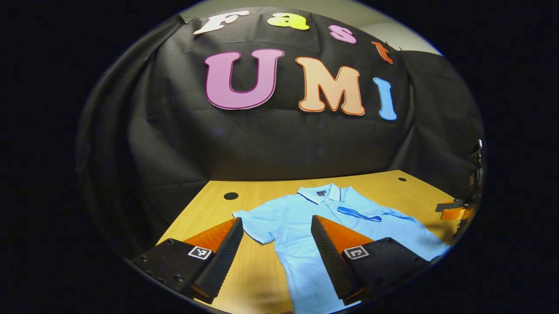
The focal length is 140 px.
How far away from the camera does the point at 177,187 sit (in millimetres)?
486

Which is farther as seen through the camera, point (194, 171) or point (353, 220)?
point (194, 171)

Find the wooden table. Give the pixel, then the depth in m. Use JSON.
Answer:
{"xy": [209, 205], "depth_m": 0.385}

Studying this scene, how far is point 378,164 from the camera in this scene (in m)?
0.627

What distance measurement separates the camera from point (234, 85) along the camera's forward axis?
429 mm

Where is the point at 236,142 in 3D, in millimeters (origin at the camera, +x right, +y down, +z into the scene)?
(-161, -76, 509)

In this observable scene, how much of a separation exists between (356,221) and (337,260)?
31.0 centimetres

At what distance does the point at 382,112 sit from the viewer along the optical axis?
533 millimetres

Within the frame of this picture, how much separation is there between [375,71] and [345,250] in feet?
2.923

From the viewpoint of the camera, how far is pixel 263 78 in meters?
0.434

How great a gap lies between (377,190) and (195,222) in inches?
25.20

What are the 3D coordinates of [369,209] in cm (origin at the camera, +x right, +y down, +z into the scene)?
(27.3, 17.0, 33.4)

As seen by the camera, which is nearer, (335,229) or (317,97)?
(335,229)

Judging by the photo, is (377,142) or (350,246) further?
(377,142)

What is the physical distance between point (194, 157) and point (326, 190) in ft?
1.779

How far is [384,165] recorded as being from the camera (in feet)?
2.077

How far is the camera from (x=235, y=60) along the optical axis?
1.290 feet

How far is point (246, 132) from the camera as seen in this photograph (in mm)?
502

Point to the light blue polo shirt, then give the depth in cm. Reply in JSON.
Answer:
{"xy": [305, 217], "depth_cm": 34.2}
